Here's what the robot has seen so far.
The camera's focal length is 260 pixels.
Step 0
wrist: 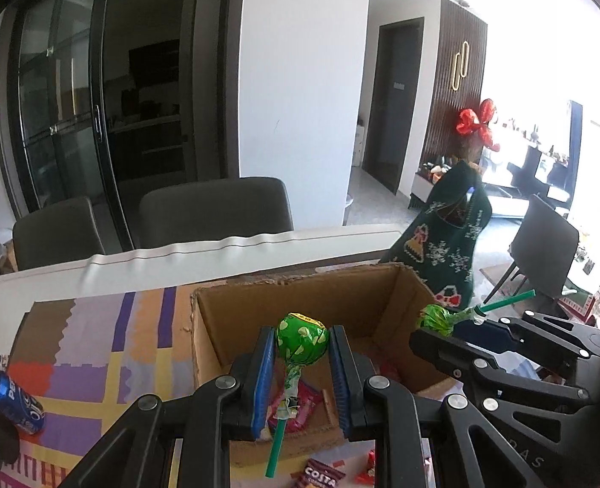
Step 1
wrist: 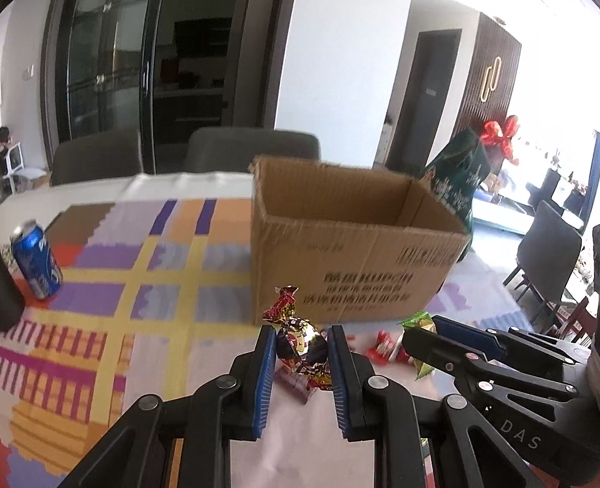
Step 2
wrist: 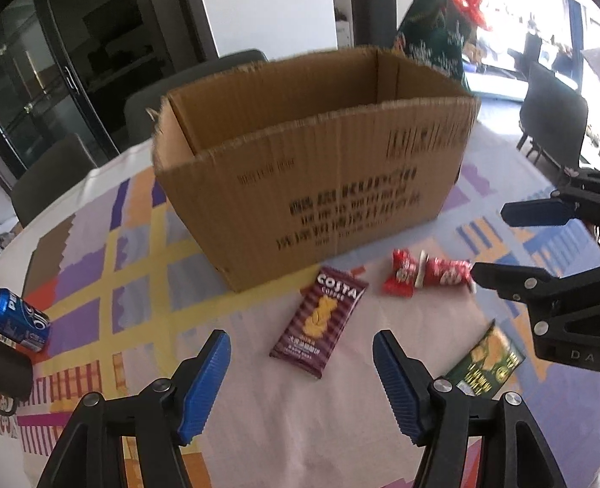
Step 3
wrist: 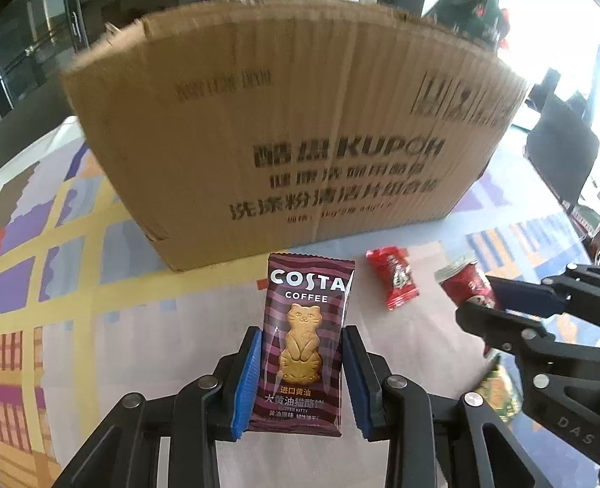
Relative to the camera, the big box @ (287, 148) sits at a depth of 0.1 metres.
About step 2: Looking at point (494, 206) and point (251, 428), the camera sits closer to point (251, 428).
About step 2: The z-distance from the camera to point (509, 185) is 0.3 metres.
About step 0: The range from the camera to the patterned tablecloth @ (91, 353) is 0.3 metres.
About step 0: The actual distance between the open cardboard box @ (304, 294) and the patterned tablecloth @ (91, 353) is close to 0.4 metres.
